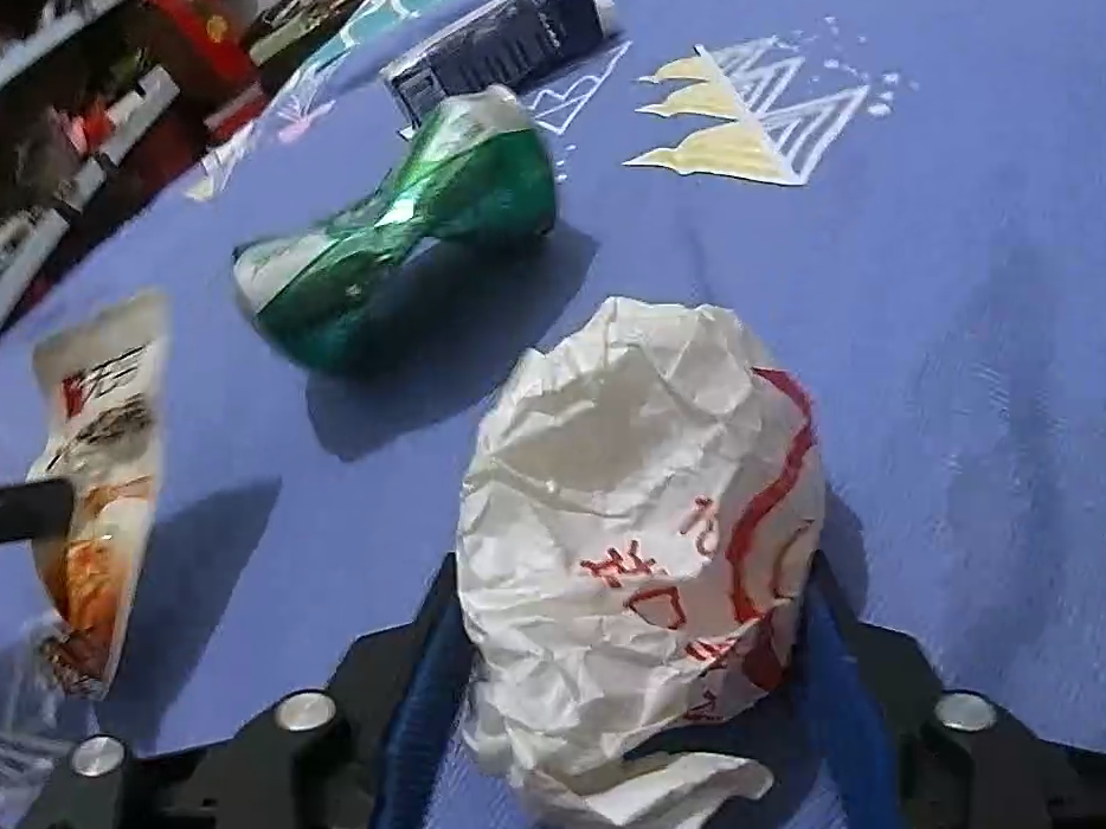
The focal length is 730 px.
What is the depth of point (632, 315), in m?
0.114
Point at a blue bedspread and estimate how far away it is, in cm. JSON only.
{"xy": [1045, 303], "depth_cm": 15.2}
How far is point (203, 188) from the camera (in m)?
0.572
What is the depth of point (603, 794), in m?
0.088
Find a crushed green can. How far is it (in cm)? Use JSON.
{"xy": [405, 244], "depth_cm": 18.8}
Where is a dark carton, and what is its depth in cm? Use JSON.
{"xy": [500, 49], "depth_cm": 35.6}
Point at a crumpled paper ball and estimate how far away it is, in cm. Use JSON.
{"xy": [642, 552], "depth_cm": 9.9}
